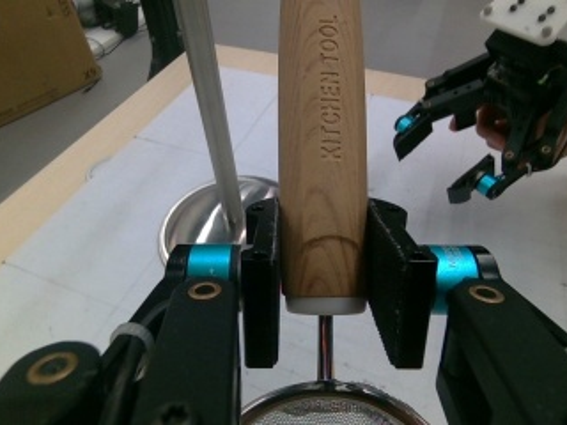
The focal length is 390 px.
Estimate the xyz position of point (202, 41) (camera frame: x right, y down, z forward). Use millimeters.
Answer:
(-50, -105, 236)

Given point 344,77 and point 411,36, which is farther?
point 411,36

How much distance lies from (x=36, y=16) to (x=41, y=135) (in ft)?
1.478

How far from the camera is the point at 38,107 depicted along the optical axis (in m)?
1.629

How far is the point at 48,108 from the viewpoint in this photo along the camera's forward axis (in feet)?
5.376

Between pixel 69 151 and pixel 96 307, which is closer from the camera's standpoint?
pixel 96 307

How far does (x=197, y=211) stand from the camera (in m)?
0.383

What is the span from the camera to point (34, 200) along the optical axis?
17.04 inches

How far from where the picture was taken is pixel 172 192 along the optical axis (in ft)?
1.356

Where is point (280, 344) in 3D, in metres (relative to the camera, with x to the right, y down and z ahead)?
(-0.002, 0.103, 0.299)

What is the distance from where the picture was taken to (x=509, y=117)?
0.933ft

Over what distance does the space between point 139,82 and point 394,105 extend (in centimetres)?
157.4

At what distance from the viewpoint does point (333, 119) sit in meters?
0.089

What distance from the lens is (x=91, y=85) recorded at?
176.2cm

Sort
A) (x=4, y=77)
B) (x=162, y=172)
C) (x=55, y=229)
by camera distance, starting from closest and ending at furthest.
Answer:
(x=55, y=229) < (x=162, y=172) < (x=4, y=77)

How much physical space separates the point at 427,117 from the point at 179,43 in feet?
4.077

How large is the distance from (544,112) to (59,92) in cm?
187.1

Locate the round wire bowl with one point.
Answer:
(326, 413)
